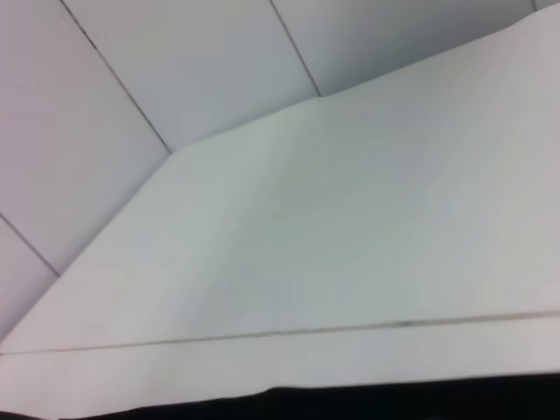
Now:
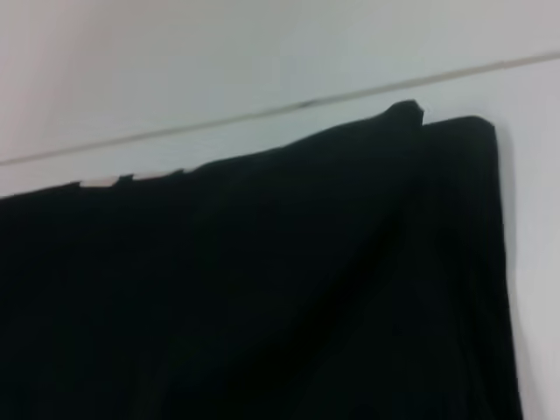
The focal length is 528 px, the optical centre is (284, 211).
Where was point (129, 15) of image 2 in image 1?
[275, 229]
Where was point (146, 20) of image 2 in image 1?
[288, 235]
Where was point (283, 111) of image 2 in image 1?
[392, 329]
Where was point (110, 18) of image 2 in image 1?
[260, 230]
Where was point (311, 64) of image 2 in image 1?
[416, 290]
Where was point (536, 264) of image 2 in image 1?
out of view
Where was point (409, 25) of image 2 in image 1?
[499, 268]
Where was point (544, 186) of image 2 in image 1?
out of view
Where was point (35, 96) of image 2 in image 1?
[198, 289]
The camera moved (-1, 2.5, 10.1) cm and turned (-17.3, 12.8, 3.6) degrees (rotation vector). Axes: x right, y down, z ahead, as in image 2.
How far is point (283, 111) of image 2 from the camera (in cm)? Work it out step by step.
Same point in image 1: (392, 329)
Lens distortion: small
With the camera's turn undone = (392, 329) rotated by (17.3, -12.8, -3.6) degrees = (273, 163)
Disparity in y = 163 − 111 = 52 px
Pixels from centre = 163 − 211 = -48 px
Depth = (focal length × move down − pixels from centre × move ahead) / disparity = (528 × 2.5 − (-48) × 10.1) / 52 = (1320 − (-484.8)) / 52 = 1804.8 / 52 = 34.7 cm
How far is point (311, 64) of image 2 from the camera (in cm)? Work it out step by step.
Same point in image 1: (416, 290)
Lens distortion: small
With the camera's turn undone = (416, 290) rotated by (17.3, -12.8, -3.6) degrees = (294, 124)
Disparity in y = 124 − 64 = 60 px
Pixels from centre = 124 − 211 = -87 px
Depth = (focal length × move down − pixels from centre × move ahead) / disparity = (528 × 2.5 − (-87) × 10.1) / 60 = (1320 − (-878.7)) / 60 = 2198.7 / 60 = 36.6 cm
